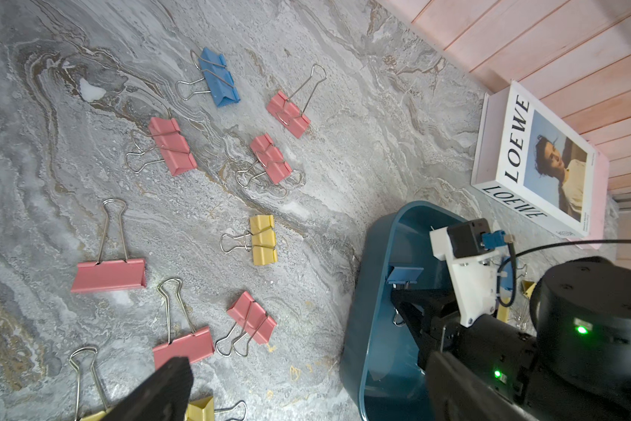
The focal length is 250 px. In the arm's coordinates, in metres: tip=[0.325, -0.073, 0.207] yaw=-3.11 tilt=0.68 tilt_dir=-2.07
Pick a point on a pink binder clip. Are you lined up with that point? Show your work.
Pink binder clip: at (119, 274)
Where the gripper would land if lowered straight down: (241, 289)
Gap right in the picture ≈ -0.108 m
Gap up in the picture ≈ 0.021 m
Picture right, in the arm's axes = (cos(yaw), sin(yaw)) = (cos(-3.11), sin(-3.11)) = (-1.000, -0.032)
Picture up, in the arm's axes = (-sin(yaw), cos(yaw)) = (0.032, -1.000)
Move = gap right * picture right + gap up * picture up = -0.108 * (-1.000, -0.032) + 0.021 * (0.032, -1.000) = (0.109, -0.018) m
Goal = tip + move = (0.325, -0.073) + (0.109, -0.018) = (0.434, -0.091) m
Length of the move = sqrt(0.109^2 + (-0.018)^2) = 0.110 m
Lined up (within 0.02 m)? 0.110 >= 0.02, so no
